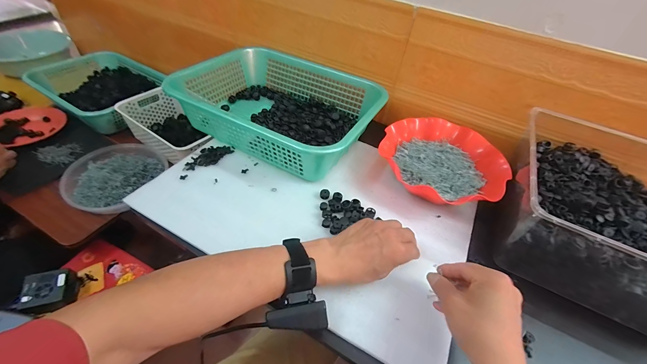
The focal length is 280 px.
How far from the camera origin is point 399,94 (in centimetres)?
65.8

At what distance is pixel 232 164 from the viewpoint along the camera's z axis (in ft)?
1.76

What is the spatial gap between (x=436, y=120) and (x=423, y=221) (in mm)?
241

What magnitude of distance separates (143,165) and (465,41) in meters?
0.82

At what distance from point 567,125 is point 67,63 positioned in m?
1.49

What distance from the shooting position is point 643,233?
1.404ft

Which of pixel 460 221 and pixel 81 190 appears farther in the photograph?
pixel 81 190

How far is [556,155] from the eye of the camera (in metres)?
0.52

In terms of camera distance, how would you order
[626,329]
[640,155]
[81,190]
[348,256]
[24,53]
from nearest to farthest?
[348,256]
[626,329]
[640,155]
[81,190]
[24,53]

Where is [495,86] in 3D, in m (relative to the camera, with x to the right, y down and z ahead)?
(0.332, -0.185, 0.545)

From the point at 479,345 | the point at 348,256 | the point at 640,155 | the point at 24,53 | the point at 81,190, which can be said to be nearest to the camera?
the point at 479,345

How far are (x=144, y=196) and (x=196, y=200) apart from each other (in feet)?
0.26

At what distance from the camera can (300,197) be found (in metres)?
0.50

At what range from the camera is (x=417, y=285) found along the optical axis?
0.38 m

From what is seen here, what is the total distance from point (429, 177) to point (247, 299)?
37.3 centimetres

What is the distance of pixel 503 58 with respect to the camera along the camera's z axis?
0.52 meters

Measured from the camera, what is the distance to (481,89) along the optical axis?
1.841 feet

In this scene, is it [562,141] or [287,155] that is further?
[562,141]

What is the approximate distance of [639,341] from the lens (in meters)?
0.40

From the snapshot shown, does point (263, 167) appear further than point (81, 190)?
No

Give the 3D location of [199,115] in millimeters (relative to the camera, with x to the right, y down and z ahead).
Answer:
(-235, -125, 536)

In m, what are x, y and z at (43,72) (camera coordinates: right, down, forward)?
(-0.929, -0.364, 0.938)

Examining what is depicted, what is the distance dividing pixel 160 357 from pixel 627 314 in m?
1.19
